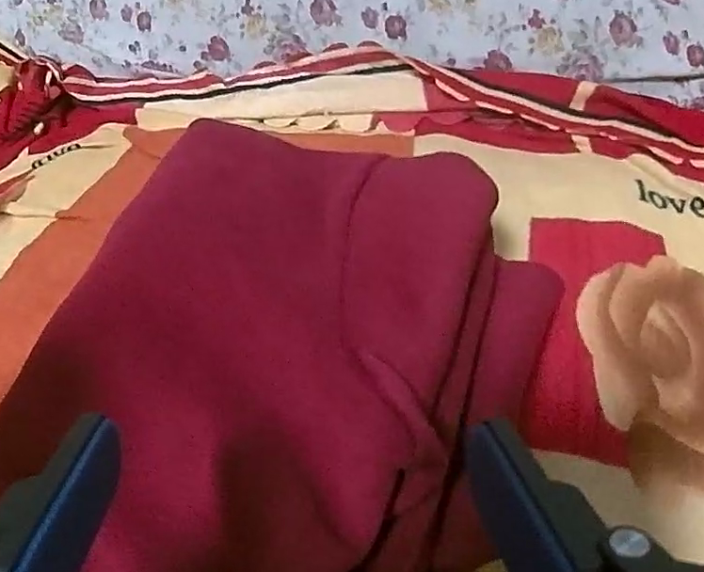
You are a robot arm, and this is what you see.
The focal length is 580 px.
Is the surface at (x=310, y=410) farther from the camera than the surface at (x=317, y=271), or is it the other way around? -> The surface at (x=317, y=271)
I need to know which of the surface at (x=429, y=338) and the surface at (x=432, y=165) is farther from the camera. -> The surface at (x=432, y=165)
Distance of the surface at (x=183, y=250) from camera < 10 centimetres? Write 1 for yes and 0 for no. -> 0
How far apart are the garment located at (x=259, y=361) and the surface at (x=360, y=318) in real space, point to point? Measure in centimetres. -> 3.8 centimetres
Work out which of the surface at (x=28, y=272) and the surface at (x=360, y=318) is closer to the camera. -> The surface at (x=360, y=318)
